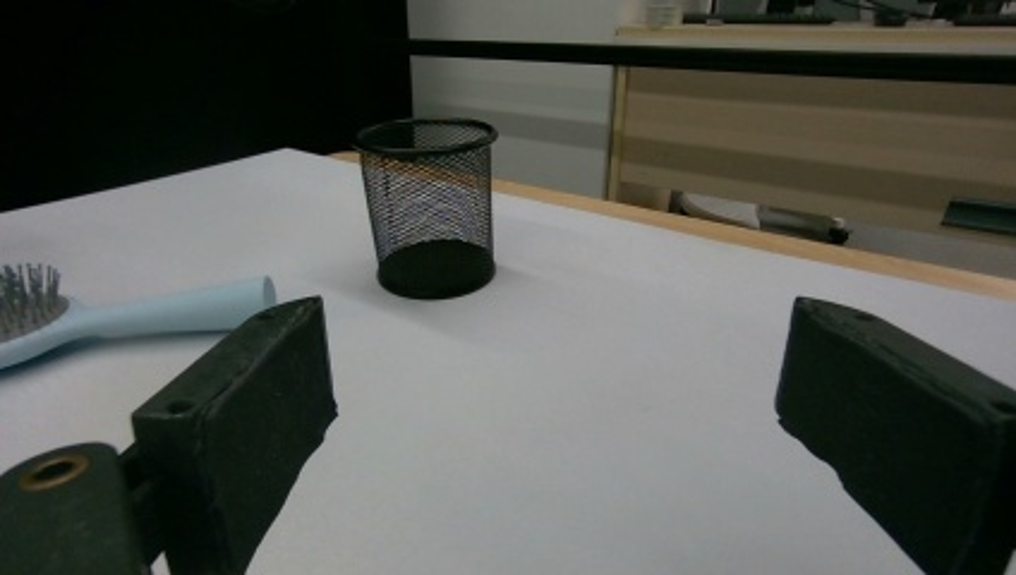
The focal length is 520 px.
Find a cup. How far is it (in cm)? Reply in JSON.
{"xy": [430, 207], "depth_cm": 30.9}
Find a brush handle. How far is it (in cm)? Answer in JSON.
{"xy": [156, 315], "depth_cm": 29.0}
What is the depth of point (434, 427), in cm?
23.4
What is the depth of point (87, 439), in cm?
22.8
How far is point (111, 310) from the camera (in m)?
0.289
